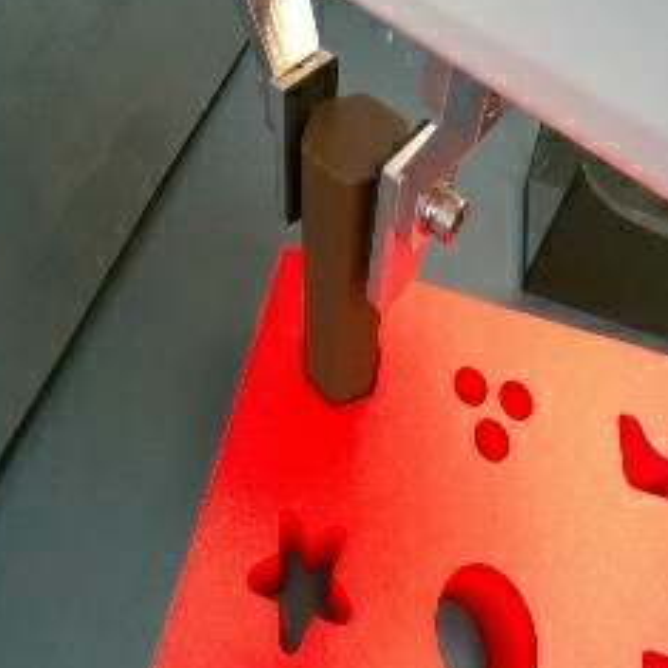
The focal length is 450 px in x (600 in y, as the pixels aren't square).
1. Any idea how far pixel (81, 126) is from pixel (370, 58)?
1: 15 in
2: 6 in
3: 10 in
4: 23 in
3
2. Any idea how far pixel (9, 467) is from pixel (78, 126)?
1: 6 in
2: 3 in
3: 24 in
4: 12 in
1
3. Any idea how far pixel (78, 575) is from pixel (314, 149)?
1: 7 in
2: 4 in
1
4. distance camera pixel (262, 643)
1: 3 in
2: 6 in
2
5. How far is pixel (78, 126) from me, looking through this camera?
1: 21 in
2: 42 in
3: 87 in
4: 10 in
4
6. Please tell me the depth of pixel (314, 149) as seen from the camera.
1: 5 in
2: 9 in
1
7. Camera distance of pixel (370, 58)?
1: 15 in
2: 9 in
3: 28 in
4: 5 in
1
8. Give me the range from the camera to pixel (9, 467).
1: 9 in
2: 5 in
1
